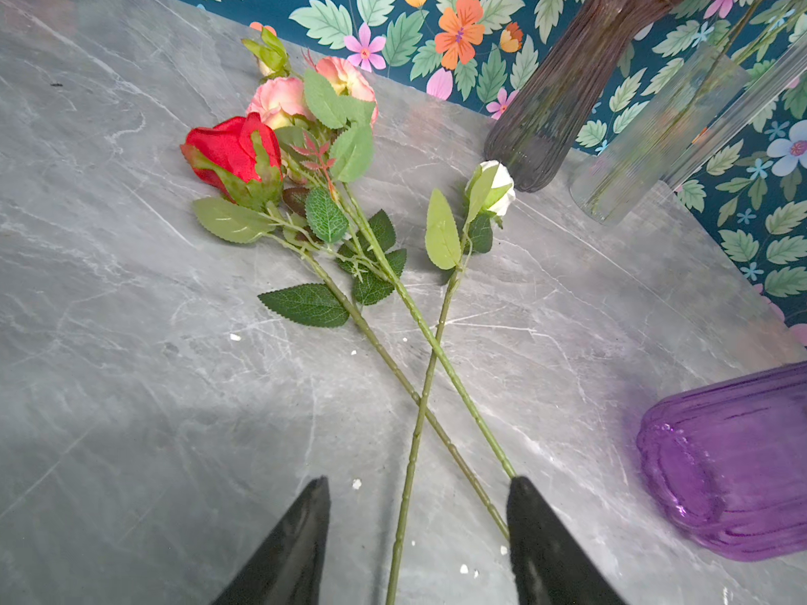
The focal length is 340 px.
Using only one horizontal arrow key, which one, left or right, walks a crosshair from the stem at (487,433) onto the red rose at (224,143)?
left
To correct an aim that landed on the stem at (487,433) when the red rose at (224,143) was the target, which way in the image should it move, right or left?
left
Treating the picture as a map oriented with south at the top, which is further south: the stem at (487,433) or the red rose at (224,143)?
the red rose
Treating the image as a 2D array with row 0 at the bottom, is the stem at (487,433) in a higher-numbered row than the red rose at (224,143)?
no
